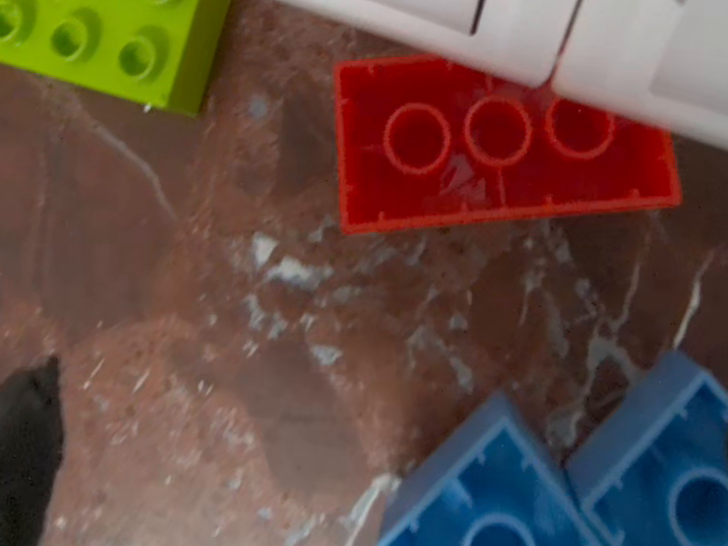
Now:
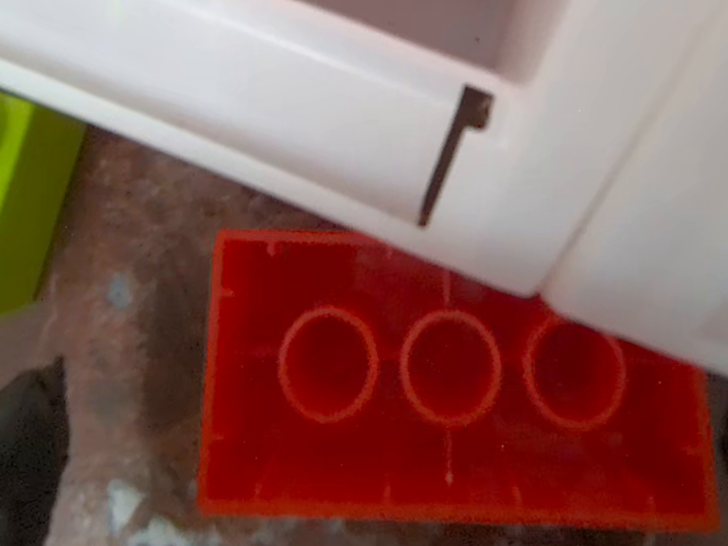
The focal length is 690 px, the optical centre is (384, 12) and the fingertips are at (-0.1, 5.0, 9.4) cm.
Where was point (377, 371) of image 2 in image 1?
[450, 140]
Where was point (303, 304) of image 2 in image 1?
[397, 103]
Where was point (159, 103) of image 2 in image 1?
out of view
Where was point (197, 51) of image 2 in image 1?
out of view
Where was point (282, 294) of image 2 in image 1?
[381, 98]
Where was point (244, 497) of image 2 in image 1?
[373, 220]
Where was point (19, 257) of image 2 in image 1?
[195, 72]
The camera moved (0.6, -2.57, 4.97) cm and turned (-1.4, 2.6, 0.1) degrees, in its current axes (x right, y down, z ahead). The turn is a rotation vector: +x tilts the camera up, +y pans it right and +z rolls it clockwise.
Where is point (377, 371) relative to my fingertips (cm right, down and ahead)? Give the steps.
In image 1: (450, 140)
Lens distortion: small
With the camera's turn undone = (450, 140) rotated by (1.4, -2.6, -0.1) degrees = (419, 122)
Parallax in y = 122 − 371 = -249 px
Pixels from centre = 122 − 12 = 110 px
Depth = (focal length × move down − pixels from centre × move ahead) / parallax = (690 × (-2.57) − 110 × 4.97) / (-249) = (-1773.3 − 546.7) / (-249) = -2320 / (-249) = 9.3 cm
Right of the camera ≈ -0.1 cm
Down from the camera ≈ 4.5 cm
Offset = (right, down, depth) − fingertips = (-0.1, 4.5, 9.3) − (-0.1, 5.0, 9.4) = (0.0, -0.5, -0.1) cm
Would the fingertips close on that exact spot? yes
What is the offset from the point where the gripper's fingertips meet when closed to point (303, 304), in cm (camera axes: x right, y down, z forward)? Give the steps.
In image 1: (397, 103)
Lens distortion: small
With the camera's turn undone = (397, 103) rotated by (1.4, -2.6, -0.1) degrees = (366, 86)
Parallax in y = 86 − 304 = -218 px
Pixels from centre = 86 − 12 = 74 px
Depth = (focal length × move down − pixels from centre × move ahead) / parallax = (690 × (-2.57) − 74 × 4.97) / (-218) = (-1773.3 − 367.78) / (-218) = -2141.08 / (-218) = 9.8 cm
Right of the camera ≈ -1.2 cm
Down from the camera ≈ 3.9 cm
Offset = (right, down, depth) − fingertips = (-1.2, 3.9, 9.8) − (-0.1, 5.0, 9.4) = (-1.1, -1.1, 0.4) cm
Would the fingertips close on that exact spot? maybe
